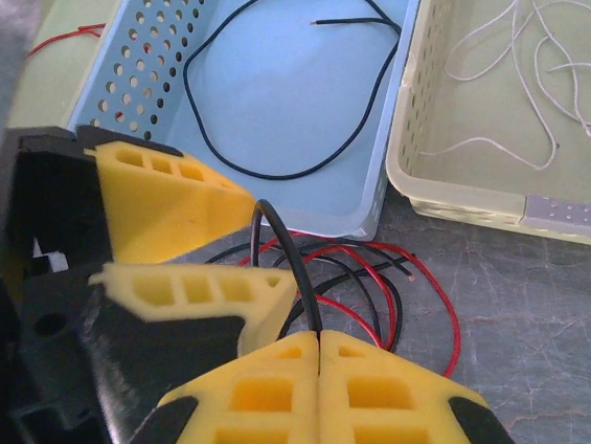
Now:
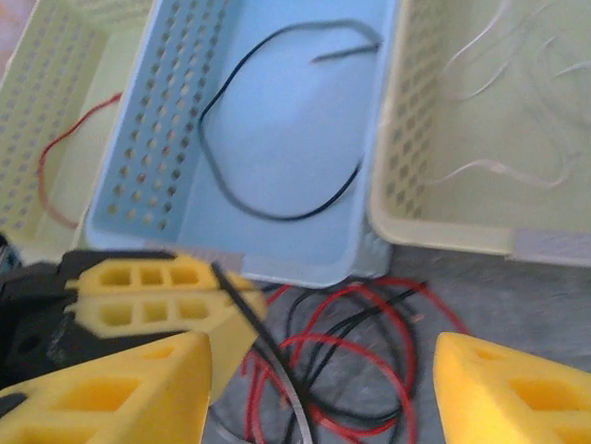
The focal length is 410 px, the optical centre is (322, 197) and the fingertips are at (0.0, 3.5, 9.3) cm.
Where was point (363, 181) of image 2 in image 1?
[384, 134]
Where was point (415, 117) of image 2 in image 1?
[425, 89]
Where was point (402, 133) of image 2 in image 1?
[416, 99]
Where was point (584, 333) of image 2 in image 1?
[553, 304]
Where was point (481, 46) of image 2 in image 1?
[482, 34]
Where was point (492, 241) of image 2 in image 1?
[504, 205]
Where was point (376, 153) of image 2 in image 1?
[397, 111]
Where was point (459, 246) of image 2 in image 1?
[471, 208]
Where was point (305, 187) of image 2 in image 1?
[293, 149]
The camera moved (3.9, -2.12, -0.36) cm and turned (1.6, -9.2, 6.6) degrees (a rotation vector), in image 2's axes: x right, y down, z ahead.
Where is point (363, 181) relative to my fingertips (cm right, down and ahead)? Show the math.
Match in image 1: (384, 134)
Lens distortion: small
Without the rotation = (384, 134) rotated by (-1.6, 9.2, -6.6) degrees = (446, 133)
Parallax in x = 446 - 363 = 83 px
Pixels from centre = 446 - 322 = 124 px
Depth = (focal length * move right - pixels from centre * move ahead) / parallax = (410 * 3.9 - 124 * (-0.36)) / 83 = (1599 - (-44.64)) / 83 = 1643.64 / 83 = 19.8 cm
Right of the camera = (x - centre x) * depth / focal length = (363 - 322) * 19.8 / 410 = 2.0 cm
Down from the camera = (y - centre y) * depth / focal length = (181 - 197) * 19.8 / 410 = -0.8 cm
Offset = (right, down, depth) - fingertips = (2.0, -0.8, 19.8) - (0.0, 3.5, 9.3) = (2.0, -4.3, 10.5) cm
Would closing now pinch that exact spot? no
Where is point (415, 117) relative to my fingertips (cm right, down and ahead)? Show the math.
Match in image 1: (425, 89)
Lens distortion: small
Without the rotation = (425, 89) rotated by (-1.6, 9.2, -6.6) degrees = (484, 80)
Parallax in x = 484 - 415 = 69 px
Pixels from centre = 484 - 322 = 162 px
Depth = (focal length * move right - pixels from centre * move ahead) / parallax = (410 * 3.9 - 162 * (-0.36)) / 69 = (1599 - (-58.32)) / 69 = 1657.32 / 69 = 24.0 cm
Right of the camera = (x - centre x) * depth / focal length = (415 - 322) * 24.0 / 410 = 5.4 cm
Down from the camera = (y - centre y) * depth / focal length = (117 - 197) * 24.0 / 410 = -4.7 cm
Offset = (right, down, depth) - fingertips = (5.4, -4.7, 24.0) - (0.0, 3.5, 9.3) = (5.4, -8.2, 14.7) cm
Would closing now pinch that exact spot? no
